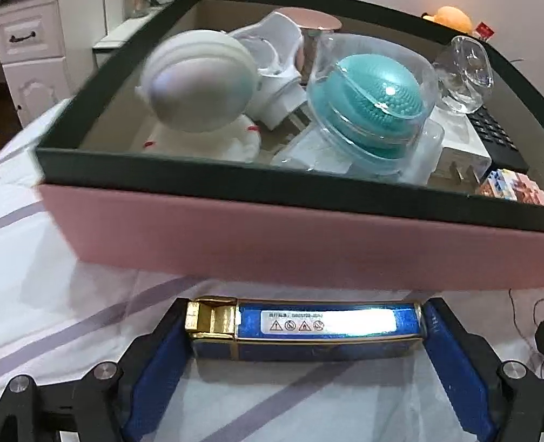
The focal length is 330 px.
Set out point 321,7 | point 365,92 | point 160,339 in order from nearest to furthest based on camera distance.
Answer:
point 160,339, point 365,92, point 321,7

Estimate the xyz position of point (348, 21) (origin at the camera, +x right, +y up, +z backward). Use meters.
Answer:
(0.063, 0.175, -0.248)

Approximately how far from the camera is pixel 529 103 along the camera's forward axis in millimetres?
192

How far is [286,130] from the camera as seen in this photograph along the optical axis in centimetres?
17.8

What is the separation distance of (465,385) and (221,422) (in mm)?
76

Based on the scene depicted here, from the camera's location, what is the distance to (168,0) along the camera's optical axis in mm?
1061

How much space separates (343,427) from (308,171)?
0.284 ft

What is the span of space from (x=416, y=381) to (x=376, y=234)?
0.063m

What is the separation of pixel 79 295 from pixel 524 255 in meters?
0.185

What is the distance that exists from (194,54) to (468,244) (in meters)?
0.125

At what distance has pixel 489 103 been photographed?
24.4cm

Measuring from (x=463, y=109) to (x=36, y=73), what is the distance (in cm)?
110.5

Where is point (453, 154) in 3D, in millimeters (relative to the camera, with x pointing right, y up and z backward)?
(101, 37, -163)

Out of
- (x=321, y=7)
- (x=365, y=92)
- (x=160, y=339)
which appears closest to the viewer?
(x=160, y=339)

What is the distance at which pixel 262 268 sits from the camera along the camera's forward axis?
11.8cm

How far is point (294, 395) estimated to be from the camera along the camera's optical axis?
0.104 meters

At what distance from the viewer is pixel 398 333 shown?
0.100m

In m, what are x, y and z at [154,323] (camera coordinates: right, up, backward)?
(-0.044, -0.038, -0.114)

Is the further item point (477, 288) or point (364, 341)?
point (477, 288)

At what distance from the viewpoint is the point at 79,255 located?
0.397 feet

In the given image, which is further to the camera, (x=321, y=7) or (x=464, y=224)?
(x=321, y=7)

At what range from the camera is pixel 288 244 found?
0.107m

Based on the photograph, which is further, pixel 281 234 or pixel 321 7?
pixel 321 7
